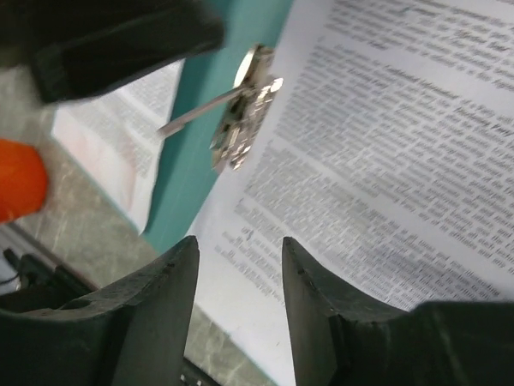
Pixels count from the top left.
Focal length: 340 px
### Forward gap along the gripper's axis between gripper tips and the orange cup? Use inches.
7.5in

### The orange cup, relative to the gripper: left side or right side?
left

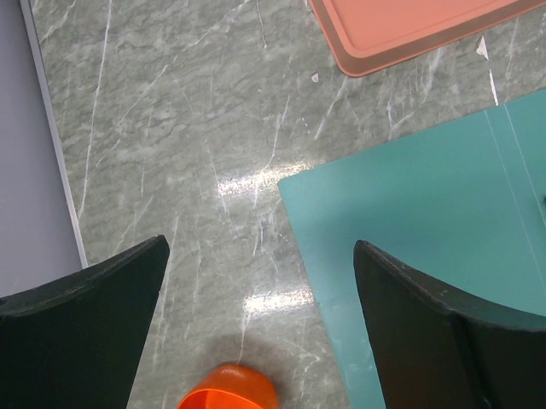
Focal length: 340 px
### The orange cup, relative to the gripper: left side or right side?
left

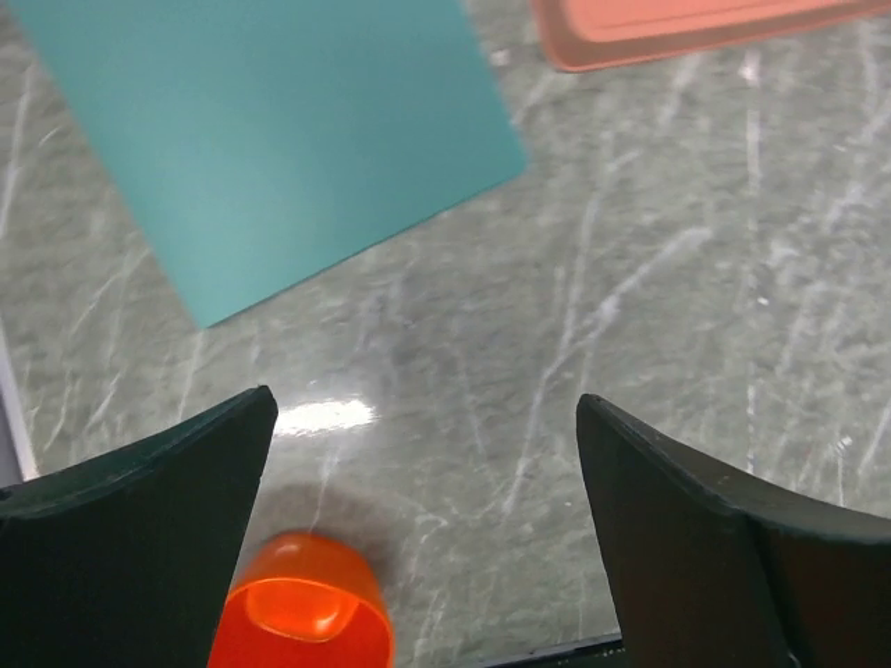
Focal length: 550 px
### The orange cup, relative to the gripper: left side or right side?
left

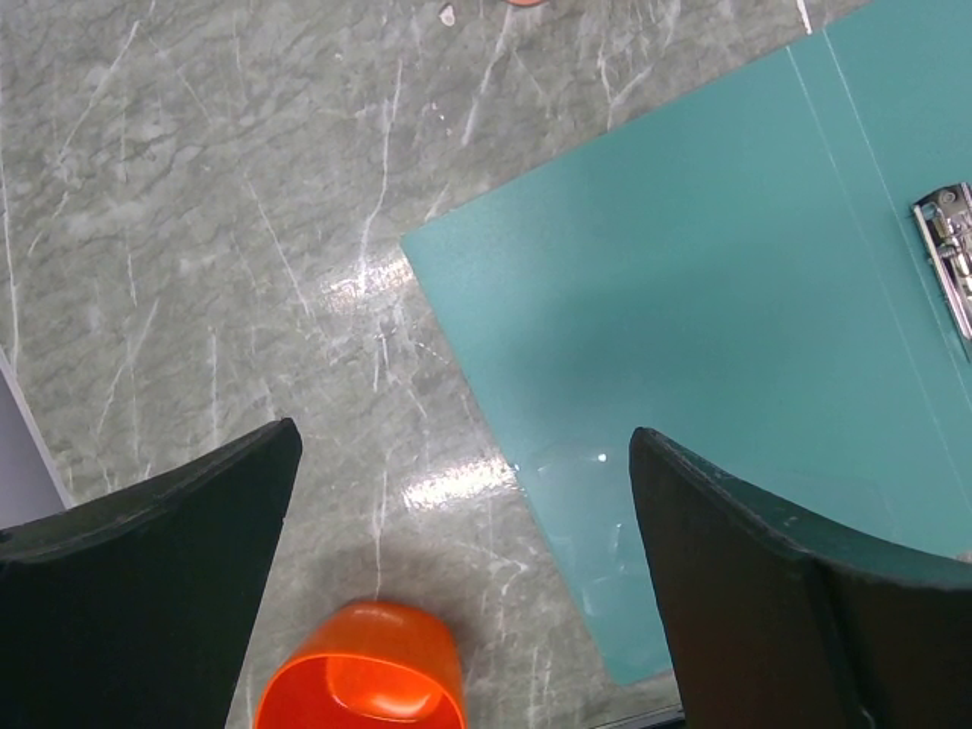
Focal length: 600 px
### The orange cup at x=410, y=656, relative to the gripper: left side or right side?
left

